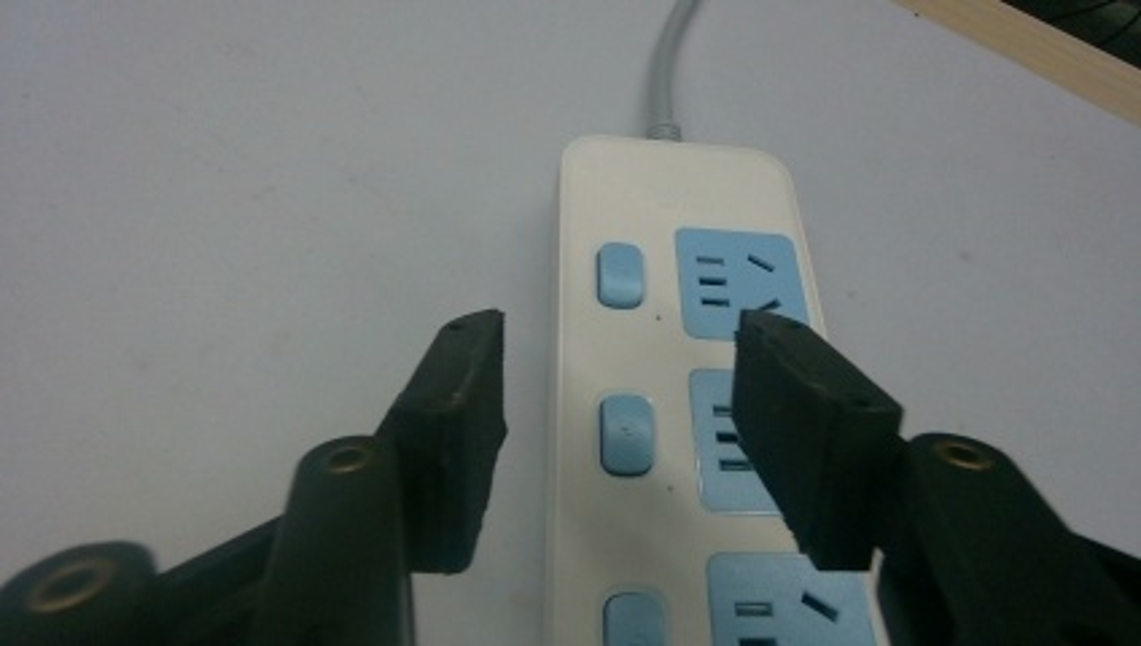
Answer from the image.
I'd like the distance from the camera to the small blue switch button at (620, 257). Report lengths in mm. 153 mm
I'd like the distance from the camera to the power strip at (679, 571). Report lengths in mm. 120 mm
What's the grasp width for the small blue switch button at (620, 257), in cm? 1.2 cm
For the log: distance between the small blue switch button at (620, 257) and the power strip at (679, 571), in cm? 7.7 cm
